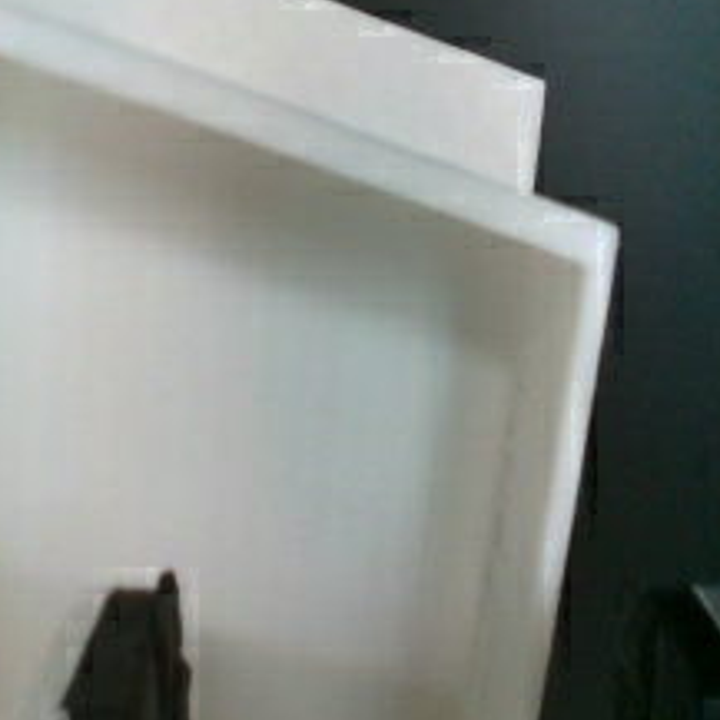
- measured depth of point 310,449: 120 millimeters
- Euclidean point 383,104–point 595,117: 88 millimeters
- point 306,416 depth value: 119 millimeters
